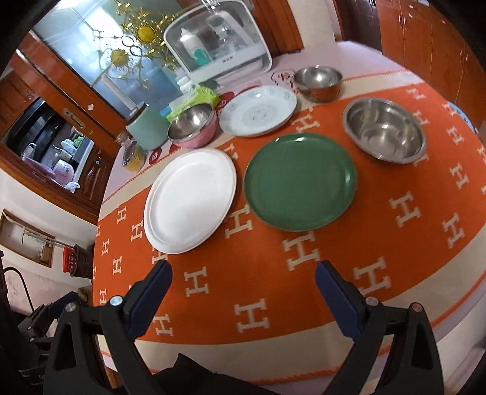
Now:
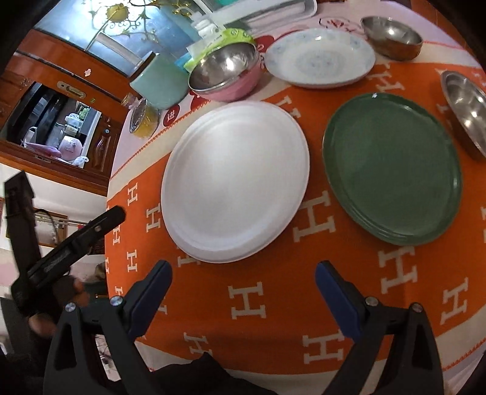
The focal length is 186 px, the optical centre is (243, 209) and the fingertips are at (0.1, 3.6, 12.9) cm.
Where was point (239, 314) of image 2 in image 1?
[191, 292]
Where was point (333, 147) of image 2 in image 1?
[250, 177]
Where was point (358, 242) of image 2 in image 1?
[268, 235]
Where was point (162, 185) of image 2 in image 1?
[145, 206]
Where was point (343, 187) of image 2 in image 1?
[256, 200]
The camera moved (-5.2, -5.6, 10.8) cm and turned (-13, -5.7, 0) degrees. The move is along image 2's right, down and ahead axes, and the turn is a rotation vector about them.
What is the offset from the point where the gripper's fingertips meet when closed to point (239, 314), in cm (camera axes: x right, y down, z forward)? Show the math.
Match in image 1: (191, 292)
Lens distortion: large, but it has little effect on this depth
Without the rotation = (191, 292) rotated by (13, 5.7, 0) degrees = (213, 244)
Disparity in y = 244 - 314 = -70 px
Pixels from centre = 244 - 209 = 35 px
Depth = (focal length · move down - pixels from centre · move ahead) / disparity = (186 · (-5.6) - 35 · 10.8) / (-70) = (-1041.6 - 378) / (-70) = -1419.6 / (-70) = 20.3 cm
Right of the camera ≈ -0.5 cm
Down from the camera ≈ 13.0 cm
From the fingertips = (right, down, depth) - fingertips = (-0.5, 13.0, 20.3) - (0.1, 3.6, 12.9) = (-0.6, 9.4, 7.4) cm
Between the fingers? no
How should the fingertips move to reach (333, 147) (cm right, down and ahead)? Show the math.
Match in image 1: (250, 177)
Lens distortion: too large to triangulate
Depth ≈ 17.2 cm
Right of the camera ≈ 9.5 cm
Down from the camera ≈ -6.5 cm
From the fingertips = (right, down, depth) - fingertips = (9.5, -6.5, 17.2) - (0.1, 3.6, 12.9) = (9.4, -10.1, 4.3) cm
Between the fingers? no
